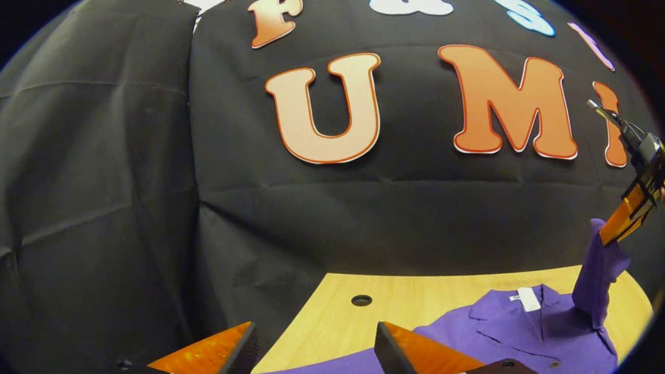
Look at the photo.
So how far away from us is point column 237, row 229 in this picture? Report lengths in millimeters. 803 millimeters
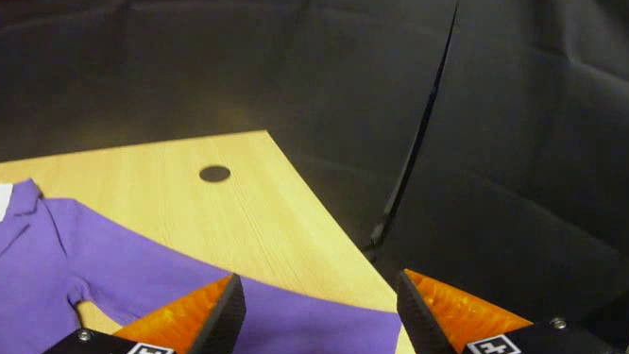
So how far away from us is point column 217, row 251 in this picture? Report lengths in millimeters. 340 millimeters
